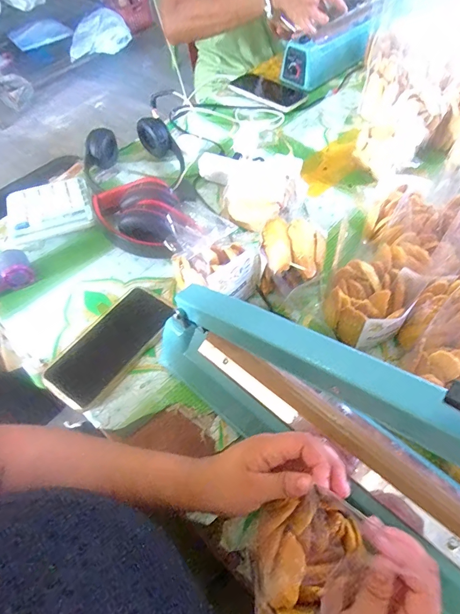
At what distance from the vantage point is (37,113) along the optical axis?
6.019 feet

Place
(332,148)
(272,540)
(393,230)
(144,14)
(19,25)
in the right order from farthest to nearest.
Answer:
1. (144,14)
2. (19,25)
3. (332,148)
4. (393,230)
5. (272,540)

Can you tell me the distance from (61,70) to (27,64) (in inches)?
6.56

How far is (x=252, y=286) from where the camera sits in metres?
0.506

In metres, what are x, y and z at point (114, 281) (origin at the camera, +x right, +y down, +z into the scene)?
(-0.164, -0.036, 0.548)

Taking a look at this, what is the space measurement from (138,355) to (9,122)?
1.869m

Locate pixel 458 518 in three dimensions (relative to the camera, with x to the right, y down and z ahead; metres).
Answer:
(0.185, 0.171, 0.308)

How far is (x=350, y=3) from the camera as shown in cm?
77.5

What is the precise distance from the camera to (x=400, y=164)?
2.033ft

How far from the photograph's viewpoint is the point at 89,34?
1.970 m

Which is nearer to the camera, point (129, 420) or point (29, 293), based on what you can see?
point (129, 420)

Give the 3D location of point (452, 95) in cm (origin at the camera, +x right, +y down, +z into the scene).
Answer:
(38.4, -36.3, 63.1)

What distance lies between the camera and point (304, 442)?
299 millimetres

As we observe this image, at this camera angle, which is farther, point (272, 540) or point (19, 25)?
point (19, 25)

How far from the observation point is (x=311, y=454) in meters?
0.295

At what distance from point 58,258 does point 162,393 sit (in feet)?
0.938

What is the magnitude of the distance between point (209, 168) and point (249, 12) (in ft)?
1.338

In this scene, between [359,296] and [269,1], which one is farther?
[269,1]

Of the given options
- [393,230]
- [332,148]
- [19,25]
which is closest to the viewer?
[393,230]

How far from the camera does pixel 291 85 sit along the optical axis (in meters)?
0.818

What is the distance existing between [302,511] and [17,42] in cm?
249.3

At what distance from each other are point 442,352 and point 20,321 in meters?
0.536

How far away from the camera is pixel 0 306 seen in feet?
1.757
